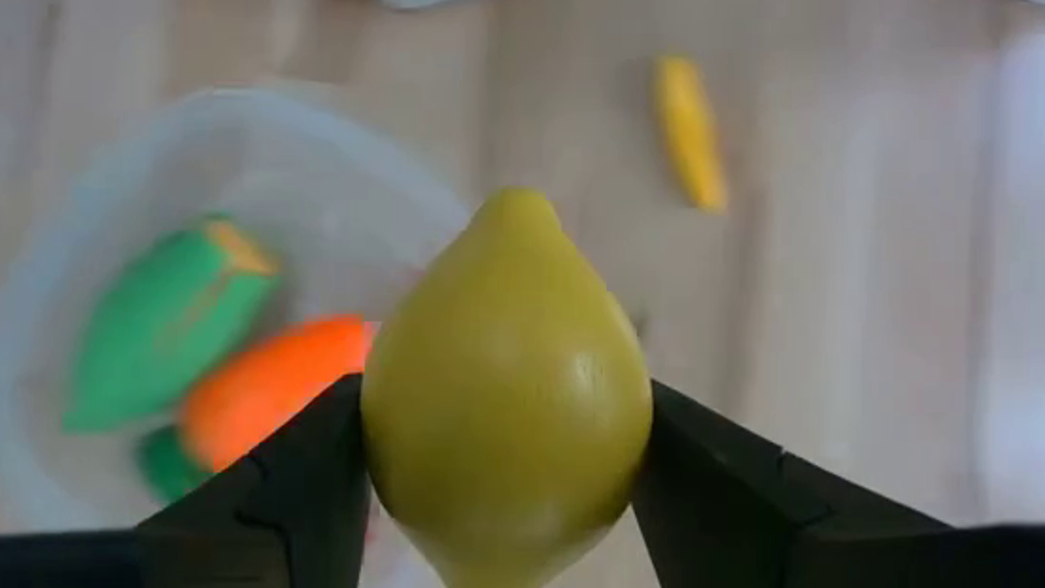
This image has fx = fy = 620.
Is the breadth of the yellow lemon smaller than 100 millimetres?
Yes
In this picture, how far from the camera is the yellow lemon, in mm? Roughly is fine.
75 millimetres.
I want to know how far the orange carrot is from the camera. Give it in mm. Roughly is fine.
About 210 millimetres from the camera.
